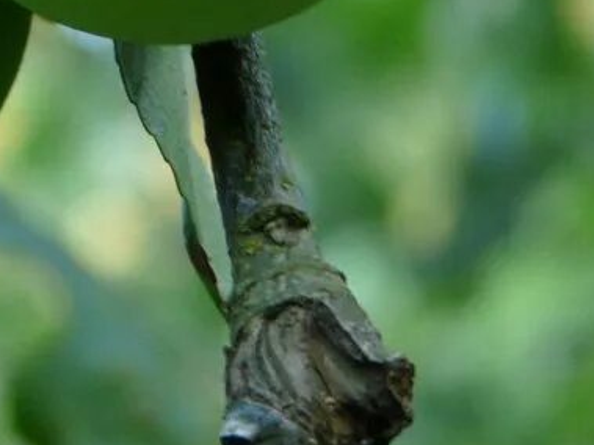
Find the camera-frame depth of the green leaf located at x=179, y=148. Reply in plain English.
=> 296 mm or so.
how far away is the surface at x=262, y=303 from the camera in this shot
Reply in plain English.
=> The surface at x=262, y=303 sits about 274 mm away.
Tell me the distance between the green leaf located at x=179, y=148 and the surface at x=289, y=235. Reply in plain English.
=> The distance is about 21 mm.
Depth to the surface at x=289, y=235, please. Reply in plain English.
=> About 277 mm from the camera.
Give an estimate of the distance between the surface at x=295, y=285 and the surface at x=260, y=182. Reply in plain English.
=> I get 10 mm.
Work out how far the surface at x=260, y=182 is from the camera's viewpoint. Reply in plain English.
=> Depth: 279 mm.
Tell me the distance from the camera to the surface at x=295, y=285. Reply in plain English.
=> Roughly 273 mm from the viewpoint.
